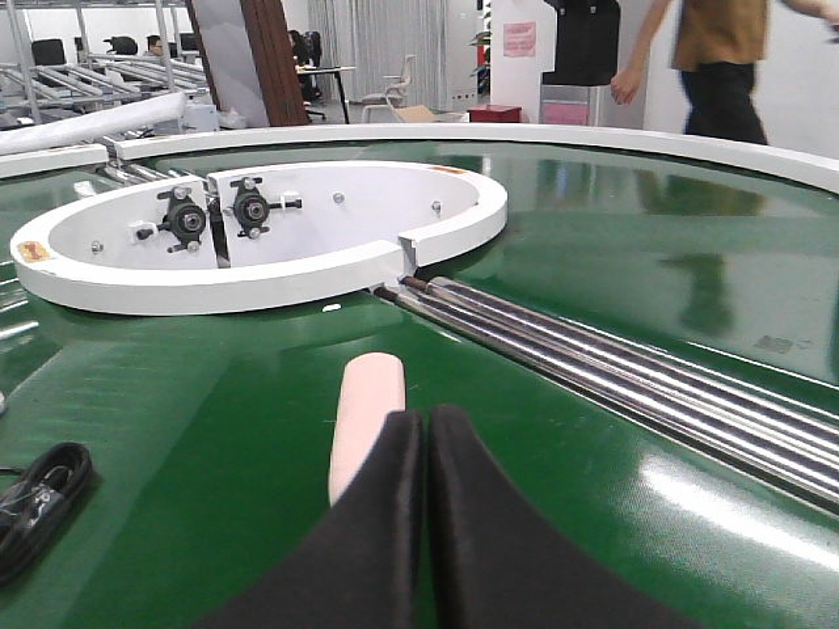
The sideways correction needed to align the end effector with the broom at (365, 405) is 3 cm to the left.
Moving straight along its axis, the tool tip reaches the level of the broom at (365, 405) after 22 cm.
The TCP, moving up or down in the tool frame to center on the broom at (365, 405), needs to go 12 cm down.
